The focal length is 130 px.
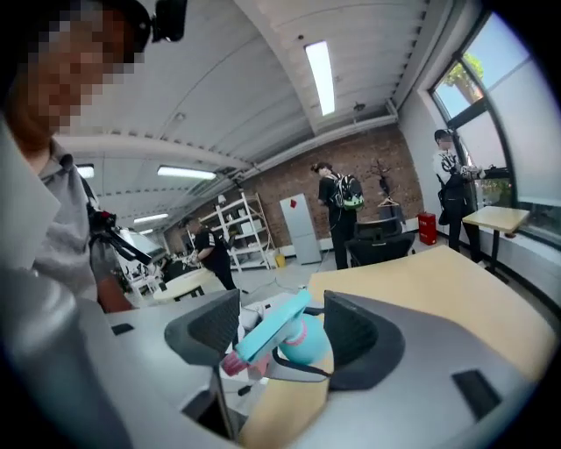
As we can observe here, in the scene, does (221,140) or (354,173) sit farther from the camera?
(354,173)

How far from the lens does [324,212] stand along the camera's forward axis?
301.2 centimetres

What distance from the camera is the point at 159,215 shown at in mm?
3539

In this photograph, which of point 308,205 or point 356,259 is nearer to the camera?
point 356,259

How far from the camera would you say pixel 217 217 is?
4.211 m

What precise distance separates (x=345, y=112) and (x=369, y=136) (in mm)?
737

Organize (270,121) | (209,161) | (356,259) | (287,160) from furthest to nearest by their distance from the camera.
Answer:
(287,160)
(209,161)
(270,121)
(356,259)

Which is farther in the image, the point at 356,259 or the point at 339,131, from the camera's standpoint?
the point at 339,131

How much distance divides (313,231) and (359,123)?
7.767ft

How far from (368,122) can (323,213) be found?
2.173 meters

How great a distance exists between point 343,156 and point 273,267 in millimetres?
3067

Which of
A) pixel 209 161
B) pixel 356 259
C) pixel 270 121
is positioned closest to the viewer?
pixel 356 259

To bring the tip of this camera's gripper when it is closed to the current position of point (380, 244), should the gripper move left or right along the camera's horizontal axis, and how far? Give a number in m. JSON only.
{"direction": "right", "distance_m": 0.679}

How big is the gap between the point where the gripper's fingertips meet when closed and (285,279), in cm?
260.4

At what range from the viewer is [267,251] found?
3.467 m

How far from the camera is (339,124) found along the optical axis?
7.977ft

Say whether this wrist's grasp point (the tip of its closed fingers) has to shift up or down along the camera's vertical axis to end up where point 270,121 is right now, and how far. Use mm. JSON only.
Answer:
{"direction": "up", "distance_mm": 1905}

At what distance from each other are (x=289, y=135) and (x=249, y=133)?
944 mm

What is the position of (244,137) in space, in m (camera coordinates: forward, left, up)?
(2.196, 0.655, 1.717)

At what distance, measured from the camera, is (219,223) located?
4223 mm

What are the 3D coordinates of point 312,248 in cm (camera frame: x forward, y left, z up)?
(268.3, -68.4, -44.1)

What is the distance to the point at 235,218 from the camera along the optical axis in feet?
11.642

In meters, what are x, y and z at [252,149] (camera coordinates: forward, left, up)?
(2.744, 0.607, 1.782)

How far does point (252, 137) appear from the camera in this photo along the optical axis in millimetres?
2275

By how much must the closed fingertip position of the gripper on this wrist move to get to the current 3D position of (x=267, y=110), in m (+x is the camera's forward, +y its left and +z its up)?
(1.541, 0.173, 1.865)

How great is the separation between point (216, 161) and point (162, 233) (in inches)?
210.61

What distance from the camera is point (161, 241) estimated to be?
501.0 centimetres
